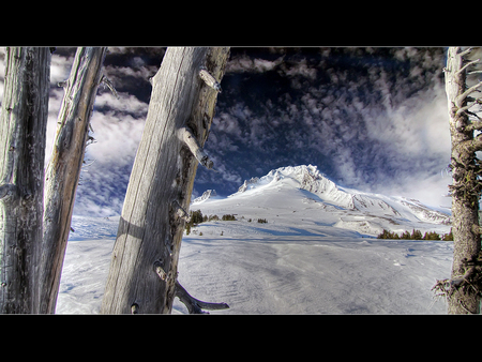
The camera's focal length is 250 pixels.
Could you tell me the width of the tree trunk near (164, 181) in centimetres? A rough figure will do. Number only.
Answer: 33
Width of the vertical wooden log near (68, 167) please. (in centimetres) A rough figure will do. Number only.
Answer: 23
camera to the tree trunk near (164, 181) distance pls
(in centimetres) A rough figure will do. Number only.
Answer: 133
Tell me how far into the scene the vertical wooden log near (68, 167) sits, measured from the camera. (in centimetres) A rough figure will do. Number only.
Answer: 177
